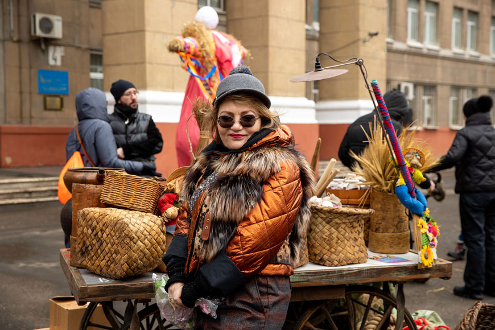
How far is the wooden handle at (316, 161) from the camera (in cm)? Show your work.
Edge pixels: (319, 137), (316, 179)
Physical span ~ 27.5 cm
Span in pixels = sqrt((319 - 316)**2 + (179 - 137)**2) = 42 px
Focal length ~ 560 px
Distance = focal length * physical span / span in pixels = 560 * 27.5 / 42 = 366.7 cm
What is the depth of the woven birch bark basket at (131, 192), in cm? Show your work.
Edge pixels: (103, 183), (160, 196)
Physical span ~ 32.9 cm
Span in pixels = sqrt((160 - 103)**2 + (196 - 183)**2) = 58 px
Distance = focal length * physical span / span in pixels = 560 * 32.9 / 58 = 317.7 cm
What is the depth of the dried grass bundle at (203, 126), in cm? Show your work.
Edge pixels: (198, 98), (196, 158)
Physical span ~ 37.0 cm
Span in pixels = sqrt((198 - 196)**2 + (158 - 98)**2) = 60 px
Distance = focal length * physical span / span in pixels = 560 * 37.0 / 60 = 345.3 cm
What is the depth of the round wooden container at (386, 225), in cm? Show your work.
Edge pixels: (389, 193), (389, 253)
Physical span ~ 37.7 cm
Span in pixels = 253 - 193 = 60 px
Distance = focal length * physical span / span in pixels = 560 * 37.7 / 60 = 351.9 cm
